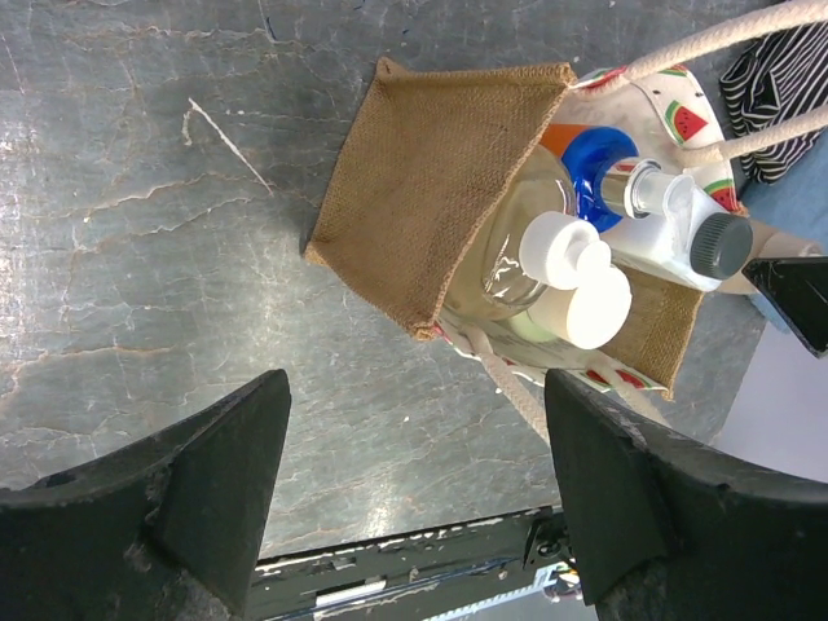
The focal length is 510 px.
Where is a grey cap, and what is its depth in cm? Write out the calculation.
Pixel: (722, 242)
Endpoints: (714, 277), (729, 214)
Size in the image = sqrt((729 - 714)**2 + (277 - 214)**2) = 65 px
Physical size ~ 3.4 cm
Depth = focal length * physical size / size in the image = 510 * 3.4 / 65 = 26.7 cm
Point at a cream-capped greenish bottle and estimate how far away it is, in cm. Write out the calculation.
Pixel: (533, 246)
Endpoints: (486, 221), (578, 284)
Size in the image = sqrt((578 - 486)**2 + (284 - 221)**2) = 112 px
Physical size ~ 4.8 cm
Depth = focal length * physical size / size in the image = 510 * 4.8 / 112 = 21.9 cm
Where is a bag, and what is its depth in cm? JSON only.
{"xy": [437, 142], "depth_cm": 26.3}
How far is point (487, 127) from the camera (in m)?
0.241
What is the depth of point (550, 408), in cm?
13.7
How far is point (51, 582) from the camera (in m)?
0.058
